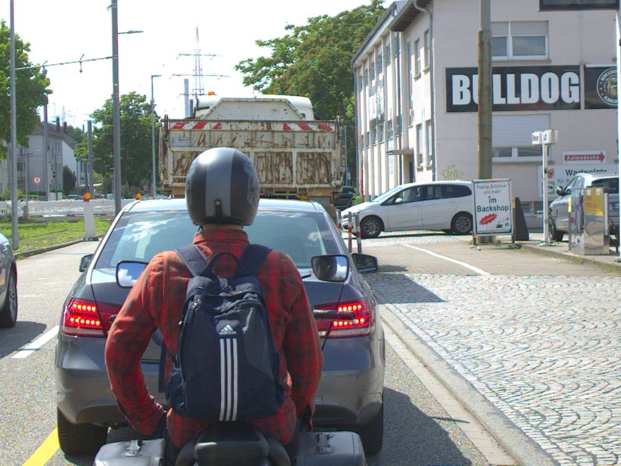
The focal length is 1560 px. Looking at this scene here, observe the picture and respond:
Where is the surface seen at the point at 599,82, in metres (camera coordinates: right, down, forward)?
(9.16, -4.75, 49.69)

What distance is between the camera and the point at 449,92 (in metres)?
49.6

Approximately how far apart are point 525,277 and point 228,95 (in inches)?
275

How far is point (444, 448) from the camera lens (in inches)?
369

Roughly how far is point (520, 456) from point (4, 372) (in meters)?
5.38

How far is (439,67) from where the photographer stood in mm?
51670

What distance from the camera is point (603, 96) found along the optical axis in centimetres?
4975

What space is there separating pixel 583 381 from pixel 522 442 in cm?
277

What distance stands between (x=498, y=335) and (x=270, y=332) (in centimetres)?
1138

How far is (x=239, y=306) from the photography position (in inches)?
188

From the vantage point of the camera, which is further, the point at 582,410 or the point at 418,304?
the point at 418,304

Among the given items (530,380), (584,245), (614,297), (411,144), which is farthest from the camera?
(411,144)

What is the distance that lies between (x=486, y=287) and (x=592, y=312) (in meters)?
4.83

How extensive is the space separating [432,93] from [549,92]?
21.2 ft

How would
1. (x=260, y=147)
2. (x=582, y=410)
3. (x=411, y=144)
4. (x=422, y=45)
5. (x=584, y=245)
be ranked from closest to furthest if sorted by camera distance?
(x=582, y=410)
(x=260, y=147)
(x=584, y=245)
(x=422, y=45)
(x=411, y=144)

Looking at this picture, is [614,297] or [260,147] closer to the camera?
[614,297]

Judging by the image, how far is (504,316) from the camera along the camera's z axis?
58.8ft

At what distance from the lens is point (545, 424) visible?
1003 centimetres

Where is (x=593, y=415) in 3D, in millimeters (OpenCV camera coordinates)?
(1873, 1202, 10398)

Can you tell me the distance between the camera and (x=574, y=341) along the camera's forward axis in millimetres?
14916

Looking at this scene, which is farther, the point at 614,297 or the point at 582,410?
the point at 614,297

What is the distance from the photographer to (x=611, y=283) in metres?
22.5

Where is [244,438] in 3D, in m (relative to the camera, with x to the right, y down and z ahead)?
(-0.20, 0.60, 4.63)
